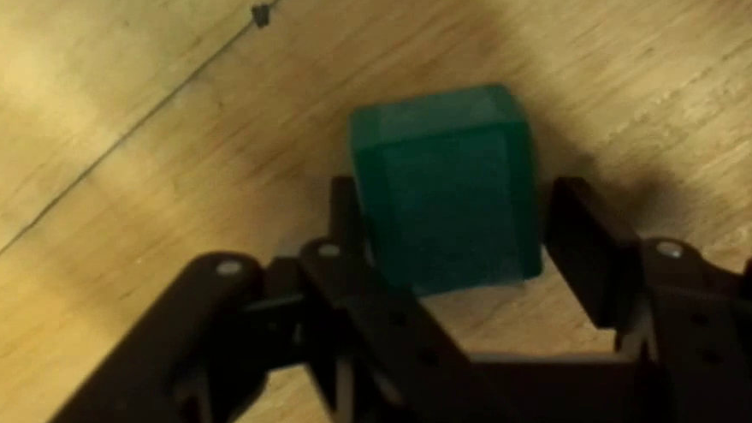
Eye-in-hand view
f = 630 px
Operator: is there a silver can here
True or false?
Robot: false
